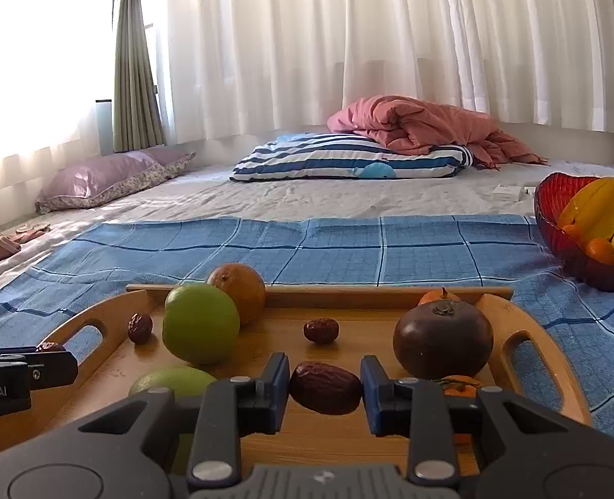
The distance from the camera to the point at 609,215 is 0.35 metres.
In camera coordinates, the point at 82,8 has a depth of 1.32 metres.
Comparing the point at 278,202 with the point at 112,80, the nearer to the camera is the point at 278,202.
From the viewpoint of this photo, the point at 320,184 is 1.01 metres away.
The point at 283,116 appears at a camera distance of 1.59 metres.
